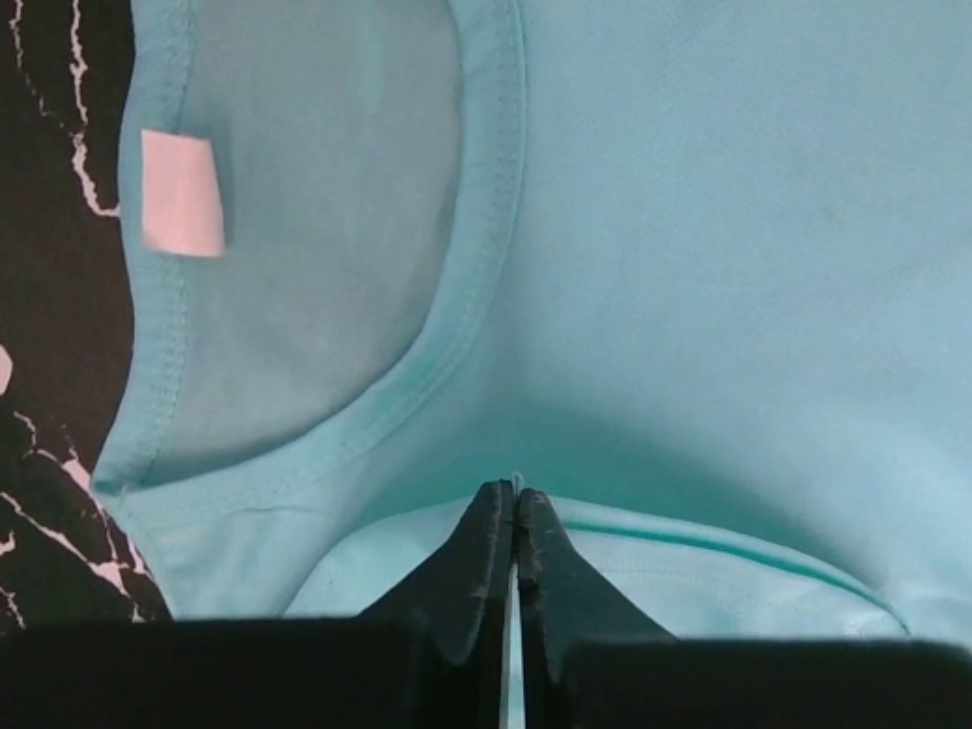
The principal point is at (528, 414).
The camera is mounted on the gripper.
**Question:** If the camera's axes are x forward, y left, z up, what are the coordinates of the small white tag relative to the camera, in metres?
**Answer:** 0.158, 0.075, 0.046

